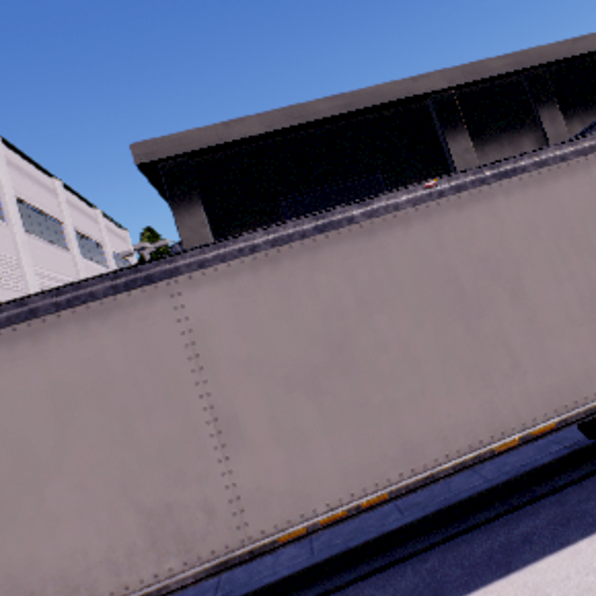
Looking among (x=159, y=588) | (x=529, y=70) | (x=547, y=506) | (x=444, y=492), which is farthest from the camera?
(x=529, y=70)

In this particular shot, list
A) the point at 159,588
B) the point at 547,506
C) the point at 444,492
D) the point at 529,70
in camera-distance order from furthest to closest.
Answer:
the point at 529,70
the point at 444,492
the point at 547,506
the point at 159,588

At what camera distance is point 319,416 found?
21.3 feet

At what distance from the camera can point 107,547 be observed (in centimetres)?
641

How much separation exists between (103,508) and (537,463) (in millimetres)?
5481

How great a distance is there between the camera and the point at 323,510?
6.43 meters

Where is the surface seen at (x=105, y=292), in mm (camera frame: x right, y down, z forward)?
(-1652, -96, 6538)

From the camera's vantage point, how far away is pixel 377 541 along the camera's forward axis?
8.71 metres

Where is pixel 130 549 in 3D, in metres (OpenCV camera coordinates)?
(-1.32, 2.10, 6.40)

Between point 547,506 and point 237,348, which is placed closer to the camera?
point 237,348

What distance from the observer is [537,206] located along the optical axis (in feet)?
21.8

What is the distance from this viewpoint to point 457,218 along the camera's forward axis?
21.7ft

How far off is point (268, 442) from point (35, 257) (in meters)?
27.5

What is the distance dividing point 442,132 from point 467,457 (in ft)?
63.5

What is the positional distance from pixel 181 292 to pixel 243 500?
1963 millimetres

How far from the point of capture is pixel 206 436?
6.47m

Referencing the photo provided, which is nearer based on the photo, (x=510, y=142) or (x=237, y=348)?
(x=237, y=348)

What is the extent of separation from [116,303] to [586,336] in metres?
4.63

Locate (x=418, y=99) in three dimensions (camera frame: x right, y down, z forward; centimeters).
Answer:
(460, -755, 2391)

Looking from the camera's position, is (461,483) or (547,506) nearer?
(547,506)

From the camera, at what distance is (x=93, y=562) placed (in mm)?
6402

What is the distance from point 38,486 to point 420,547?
4374mm

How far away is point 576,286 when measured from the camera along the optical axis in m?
6.58
